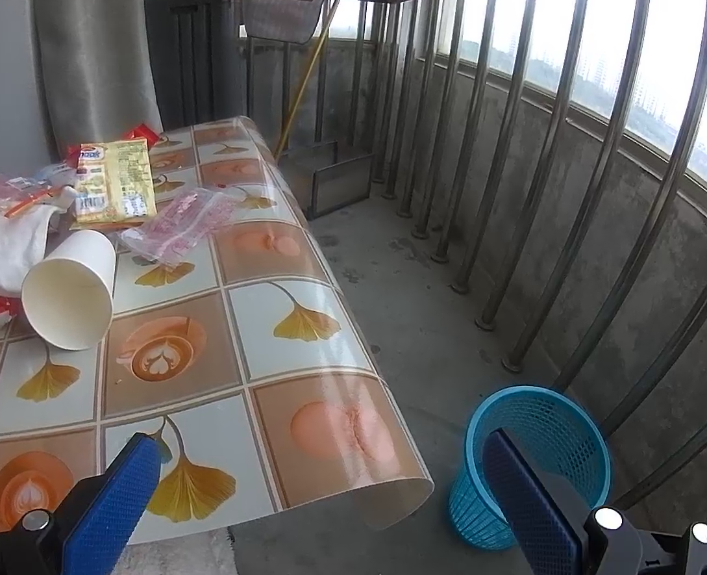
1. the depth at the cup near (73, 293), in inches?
8.7 inches
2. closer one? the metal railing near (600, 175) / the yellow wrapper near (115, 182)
the yellow wrapper
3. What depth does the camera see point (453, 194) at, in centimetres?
113.1 centimetres
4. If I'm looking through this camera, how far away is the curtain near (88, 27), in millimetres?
656 millimetres
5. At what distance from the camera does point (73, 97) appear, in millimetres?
718 millimetres
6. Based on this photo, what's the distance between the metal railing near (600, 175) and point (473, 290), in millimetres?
596 millimetres
